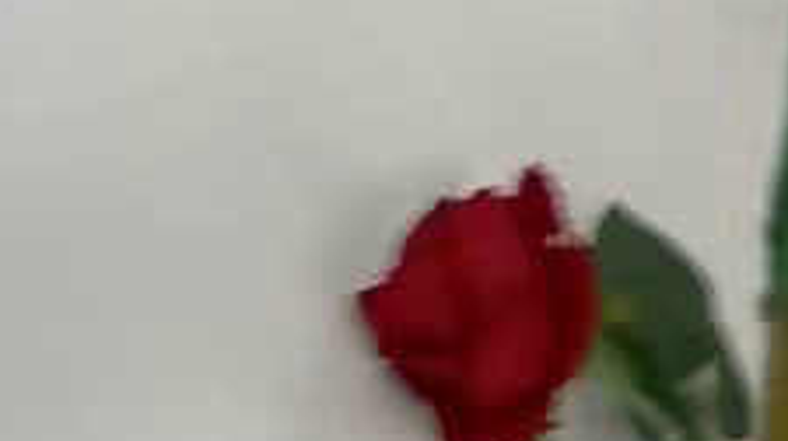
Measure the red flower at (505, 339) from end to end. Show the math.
True size ≈ 7.4 cm
Opposite edges: (433, 206), (549, 418)
Apparent size = √((549 − 433)² + (418 − 206)²) = 242 px
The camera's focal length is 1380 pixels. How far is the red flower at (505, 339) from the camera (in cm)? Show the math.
Depth = focal length × true size / apparent size = 1380 × 7.4 / 242 = 42.2 cm
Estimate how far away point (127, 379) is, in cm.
40.2
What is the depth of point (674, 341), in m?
0.48
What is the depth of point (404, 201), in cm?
50.0
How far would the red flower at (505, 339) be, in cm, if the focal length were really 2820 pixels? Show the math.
Depth = focal length × true size / apparent size = 2820 × 7.4 / 242 = 86.2 cm
